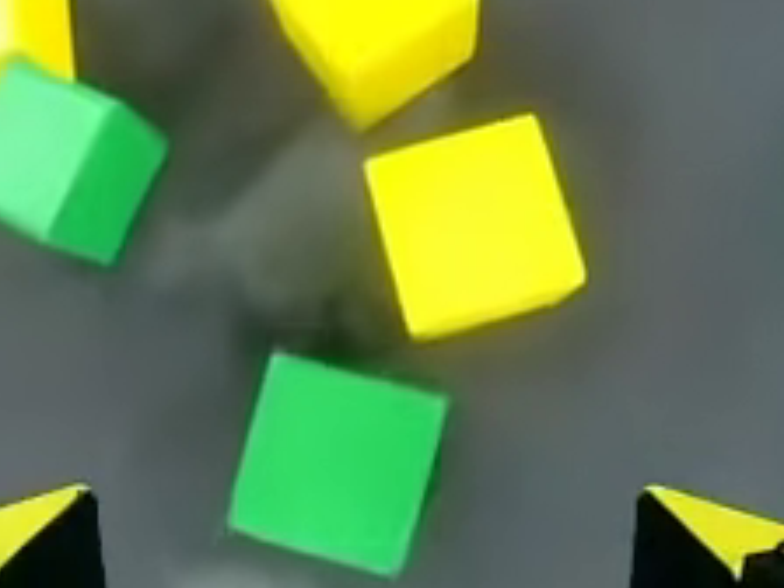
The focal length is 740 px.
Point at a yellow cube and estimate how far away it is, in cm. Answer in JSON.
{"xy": [376, 5], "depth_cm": 12.2}
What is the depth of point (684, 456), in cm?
13.2
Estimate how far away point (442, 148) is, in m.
0.116
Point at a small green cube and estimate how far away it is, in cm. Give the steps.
Location: (337, 467)
Endpoints: (250, 441), (425, 489)
Size in pixels = sqrt((425 - 250)^2 + (489 - 441)^2) = 181 px
True size ≈ 2.8 cm
Distance = focal length * true size / size in pixels = 740 * 2.8 / 181 = 11.4 cm
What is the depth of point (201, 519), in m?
0.135
